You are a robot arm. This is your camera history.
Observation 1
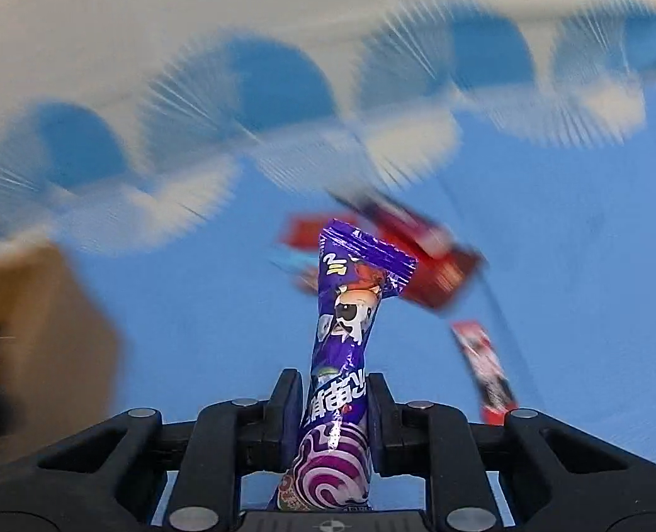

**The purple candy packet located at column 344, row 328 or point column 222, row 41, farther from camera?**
Point column 222, row 41

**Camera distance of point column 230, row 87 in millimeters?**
575 mm

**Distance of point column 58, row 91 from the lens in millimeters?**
545 mm

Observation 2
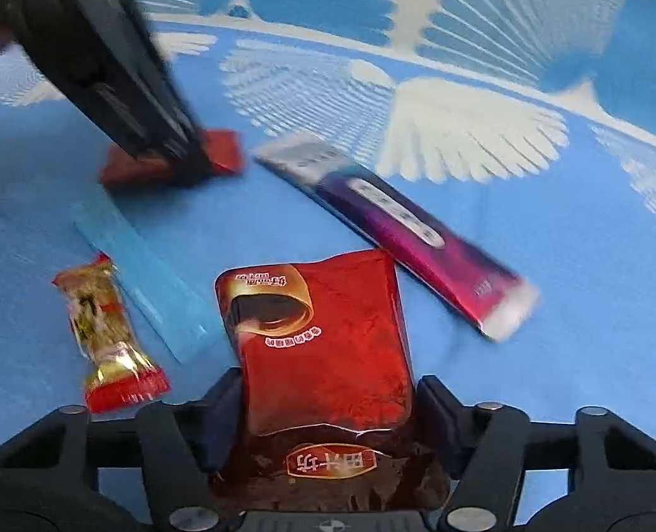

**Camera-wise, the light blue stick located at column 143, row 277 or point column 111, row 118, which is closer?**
Point column 111, row 118

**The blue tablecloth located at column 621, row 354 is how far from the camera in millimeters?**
173 mm

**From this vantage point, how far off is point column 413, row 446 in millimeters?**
125 mm

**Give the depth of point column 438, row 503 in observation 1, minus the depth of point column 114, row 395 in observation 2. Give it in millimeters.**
-88 mm

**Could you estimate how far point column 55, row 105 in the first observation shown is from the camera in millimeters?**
553 mm

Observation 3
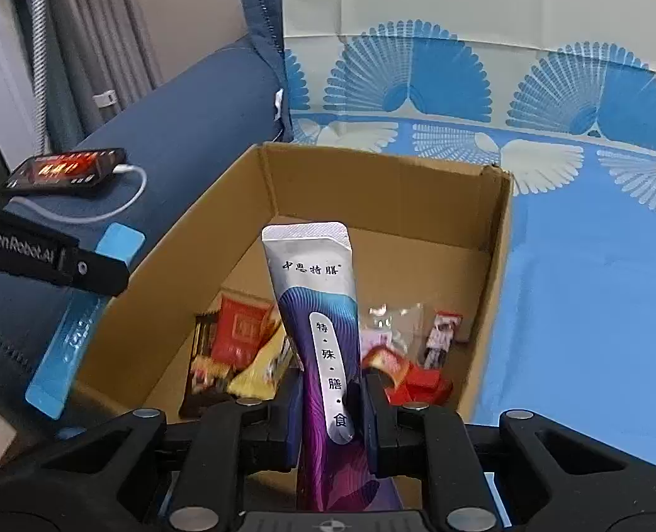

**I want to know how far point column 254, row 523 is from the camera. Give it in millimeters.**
56 mm

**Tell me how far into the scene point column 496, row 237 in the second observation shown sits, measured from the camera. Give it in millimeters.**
220 mm

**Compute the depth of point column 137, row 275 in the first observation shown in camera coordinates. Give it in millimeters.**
493 mm

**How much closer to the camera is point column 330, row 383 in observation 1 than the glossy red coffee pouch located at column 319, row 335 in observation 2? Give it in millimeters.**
25 mm

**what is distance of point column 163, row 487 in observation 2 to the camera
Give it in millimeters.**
63 mm

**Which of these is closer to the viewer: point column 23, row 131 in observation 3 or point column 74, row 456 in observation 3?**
Point column 74, row 456 in observation 3

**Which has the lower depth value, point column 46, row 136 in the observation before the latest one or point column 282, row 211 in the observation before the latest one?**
Point column 282, row 211 in the observation before the latest one

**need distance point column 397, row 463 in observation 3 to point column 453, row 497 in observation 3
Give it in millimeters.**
29 mm

